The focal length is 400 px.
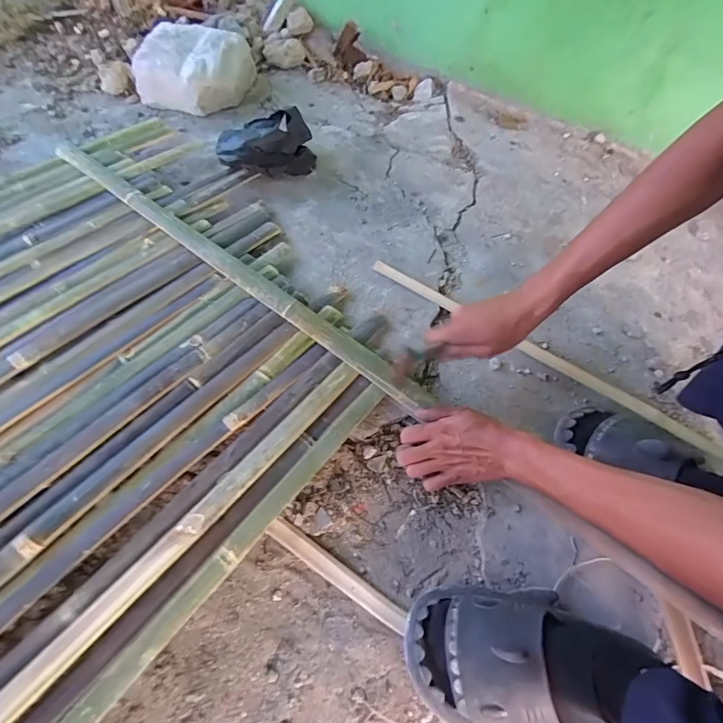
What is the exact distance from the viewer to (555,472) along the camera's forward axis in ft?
1.370

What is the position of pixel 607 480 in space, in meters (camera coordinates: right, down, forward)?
(0.226, 0.110, 0.371)

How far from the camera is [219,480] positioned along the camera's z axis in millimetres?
489

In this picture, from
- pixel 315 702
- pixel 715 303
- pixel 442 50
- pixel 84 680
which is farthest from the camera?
pixel 442 50

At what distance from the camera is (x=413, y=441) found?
53.4 cm

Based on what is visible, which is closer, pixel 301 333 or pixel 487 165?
pixel 301 333

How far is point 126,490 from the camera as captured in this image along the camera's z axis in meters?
0.471

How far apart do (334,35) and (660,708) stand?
1468mm

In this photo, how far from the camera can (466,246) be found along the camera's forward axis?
30.22 inches

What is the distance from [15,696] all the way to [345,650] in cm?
31.5

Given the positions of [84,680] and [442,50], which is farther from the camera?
[442,50]

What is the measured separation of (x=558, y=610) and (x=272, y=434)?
398 millimetres

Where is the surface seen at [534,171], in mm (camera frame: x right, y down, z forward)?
(365, -401, 850)

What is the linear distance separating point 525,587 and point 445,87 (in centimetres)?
110.5

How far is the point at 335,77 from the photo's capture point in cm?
109.9

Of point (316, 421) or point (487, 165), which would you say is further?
point (487, 165)

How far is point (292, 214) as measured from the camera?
79.5 centimetres

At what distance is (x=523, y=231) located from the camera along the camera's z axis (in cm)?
77.9

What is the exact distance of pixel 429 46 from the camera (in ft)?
3.440

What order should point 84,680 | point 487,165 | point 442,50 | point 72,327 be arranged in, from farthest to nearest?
point 442,50 > point 487,165 > point 72,327 > point 84,680

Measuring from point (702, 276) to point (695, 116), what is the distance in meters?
0.309

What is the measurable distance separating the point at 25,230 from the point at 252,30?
0.872 metres

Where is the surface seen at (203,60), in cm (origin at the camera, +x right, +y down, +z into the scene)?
(-37.5, -71.2, 95.4)
